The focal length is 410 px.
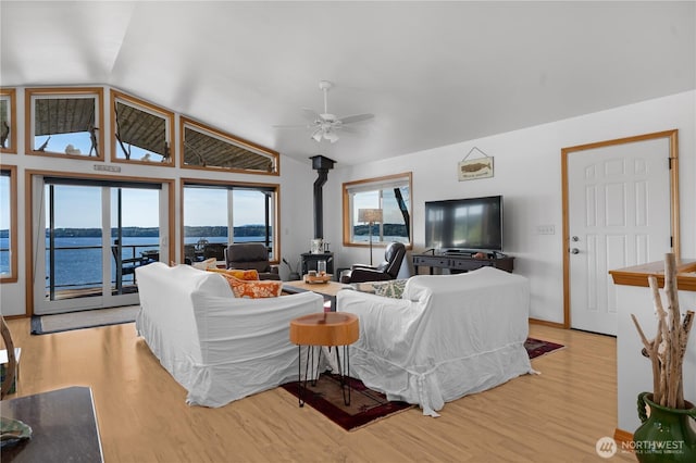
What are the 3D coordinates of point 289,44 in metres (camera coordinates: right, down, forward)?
(-0.57, -1.84, 3.99)

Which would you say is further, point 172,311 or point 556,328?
point 556,328

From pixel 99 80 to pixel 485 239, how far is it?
582 centimetres

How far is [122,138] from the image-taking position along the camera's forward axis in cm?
627

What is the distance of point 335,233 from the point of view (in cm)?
809

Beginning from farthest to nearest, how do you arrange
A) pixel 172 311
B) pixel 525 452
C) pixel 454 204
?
pixel 454 204 > pixel 172 311 > pixel 525 452

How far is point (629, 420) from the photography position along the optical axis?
6.88 feet

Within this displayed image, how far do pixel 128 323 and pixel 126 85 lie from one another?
11.3 feet

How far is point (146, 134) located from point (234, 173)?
4.95ft

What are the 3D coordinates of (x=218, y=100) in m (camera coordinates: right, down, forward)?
(-1.86, -1.88, 5.82)

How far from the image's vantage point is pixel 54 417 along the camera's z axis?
1145 mm

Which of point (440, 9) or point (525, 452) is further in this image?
point (440, 9)

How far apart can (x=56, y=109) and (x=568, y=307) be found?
733 cm

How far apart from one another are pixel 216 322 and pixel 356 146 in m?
4.46

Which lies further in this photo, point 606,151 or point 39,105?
point 39,105

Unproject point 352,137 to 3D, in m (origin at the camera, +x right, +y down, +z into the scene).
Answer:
(0.08, -1.44, 6.23)

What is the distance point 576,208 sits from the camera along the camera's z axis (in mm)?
4480

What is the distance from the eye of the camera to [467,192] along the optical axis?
5609 mm

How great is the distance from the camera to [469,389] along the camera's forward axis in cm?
276

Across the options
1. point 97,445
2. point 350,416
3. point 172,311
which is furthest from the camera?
point 172,311

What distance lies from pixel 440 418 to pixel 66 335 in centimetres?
425

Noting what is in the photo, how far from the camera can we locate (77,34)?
171 inches

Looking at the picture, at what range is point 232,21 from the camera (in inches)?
150
